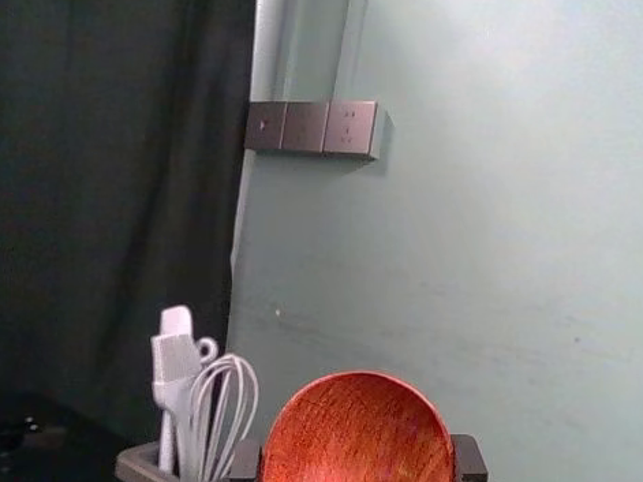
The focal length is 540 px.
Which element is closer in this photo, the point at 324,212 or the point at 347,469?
the point at 347,469

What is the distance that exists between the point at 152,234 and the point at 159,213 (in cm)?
3.8

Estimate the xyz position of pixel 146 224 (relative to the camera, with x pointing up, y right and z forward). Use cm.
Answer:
(2.8, -30.6, 94.0)

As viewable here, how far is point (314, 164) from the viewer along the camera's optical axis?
968 millimetres

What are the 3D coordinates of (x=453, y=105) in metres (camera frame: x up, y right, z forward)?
(0.210, 0.206, 0.843)

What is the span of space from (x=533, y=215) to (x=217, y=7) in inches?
25.49

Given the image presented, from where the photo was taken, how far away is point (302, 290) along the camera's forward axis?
96.6cm

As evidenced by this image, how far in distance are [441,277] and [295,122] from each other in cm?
36.4

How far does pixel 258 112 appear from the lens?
98.0cm

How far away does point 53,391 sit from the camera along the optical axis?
859 mm

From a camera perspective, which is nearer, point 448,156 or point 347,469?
point 347,469

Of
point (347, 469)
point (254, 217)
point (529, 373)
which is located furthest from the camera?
point (254, 217)

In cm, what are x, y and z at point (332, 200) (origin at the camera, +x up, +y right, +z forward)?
(7.1, 1.9, 94.5)

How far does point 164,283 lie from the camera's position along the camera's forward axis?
3.134ft

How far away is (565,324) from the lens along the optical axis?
741 mm

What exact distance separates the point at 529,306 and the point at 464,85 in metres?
0.35

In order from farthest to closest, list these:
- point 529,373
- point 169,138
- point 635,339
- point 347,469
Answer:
point 169,138 → point 529,373 → point 635,339 → point 347,469

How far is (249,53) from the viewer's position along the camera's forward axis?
39.02 inches

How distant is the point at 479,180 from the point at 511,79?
6.05 inches

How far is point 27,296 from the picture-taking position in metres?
0.81

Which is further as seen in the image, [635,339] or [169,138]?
[169,138]

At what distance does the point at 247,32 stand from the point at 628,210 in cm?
69.5

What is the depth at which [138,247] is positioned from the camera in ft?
3.06
